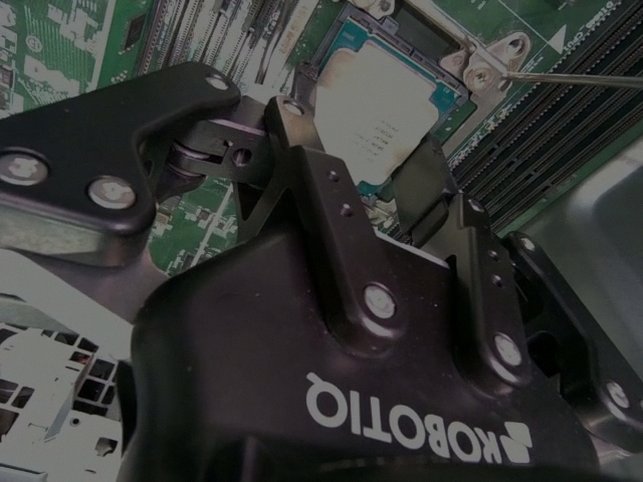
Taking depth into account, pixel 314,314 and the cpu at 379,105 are 96 mm apart.
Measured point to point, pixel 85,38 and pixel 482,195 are 158 mm apart.
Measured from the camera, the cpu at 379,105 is 136 mm away.
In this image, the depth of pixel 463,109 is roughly 141 mm.
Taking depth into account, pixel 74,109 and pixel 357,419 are 68 mm apart.
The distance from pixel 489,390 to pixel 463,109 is 106 mm.
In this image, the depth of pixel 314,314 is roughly 62 mm.
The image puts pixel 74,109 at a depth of 68 mm.
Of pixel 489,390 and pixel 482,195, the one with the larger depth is pixel 482,195.
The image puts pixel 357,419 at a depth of 53 mm.
